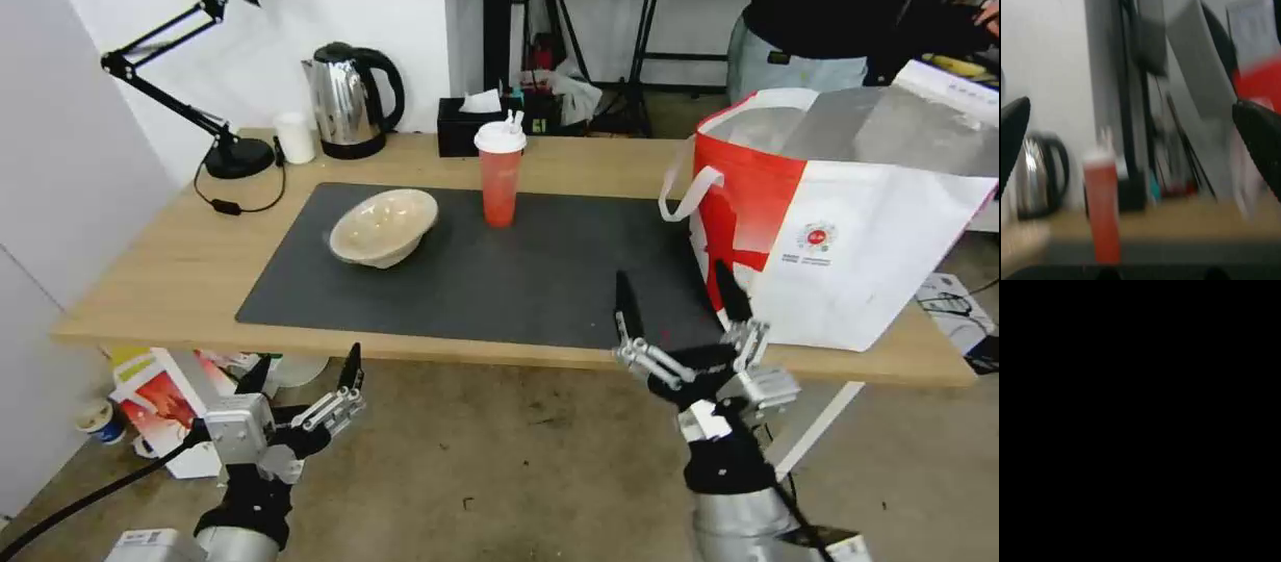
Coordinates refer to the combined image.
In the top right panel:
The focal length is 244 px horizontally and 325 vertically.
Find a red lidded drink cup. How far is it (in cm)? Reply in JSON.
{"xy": [1101, 209], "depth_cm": 52.7}
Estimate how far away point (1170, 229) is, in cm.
66.1
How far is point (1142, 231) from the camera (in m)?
0.664
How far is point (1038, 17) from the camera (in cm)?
97.5
